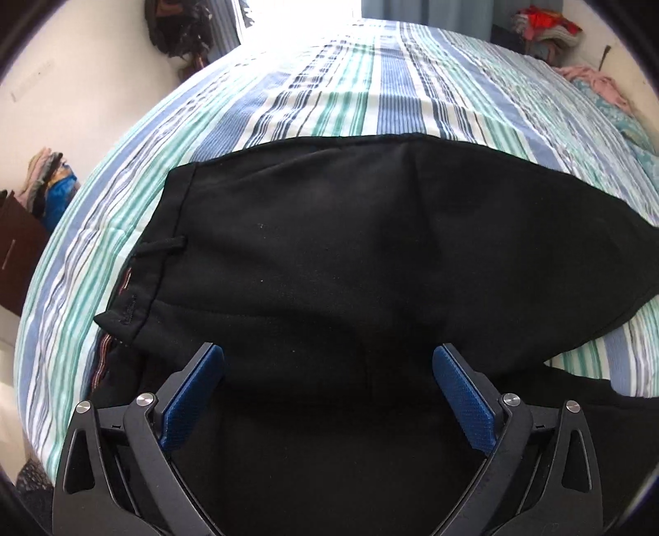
Using depth, how far is the point at <154, 92> from the point at <453, 153>? In mm, please.
about 2330 mm
Is the separation between the point at <216, 207> and the camera under 280 mm? Answer yes or no.
yes
am i right that the point at <298, 422> is further from camera than the point at <453, 153>
Answer yes or no.
no
Distance of the point at <443, 204> from the lens? In mm, please.
about 159 mm
Report the depth value at the point at <514, 260>. In mm, please.
about 138 mm
Please report the distance between the lens and the point at <154, 92>. In mm, please.
about 1311 mm
Measure how far the point at <216, 207> and the point at <443, 204> are from each other. In mm, please.
about 165 mm
Check whether the distance from the camera to the point at <311, 240> exceeds 74 mm. Answer yes or no.
yes
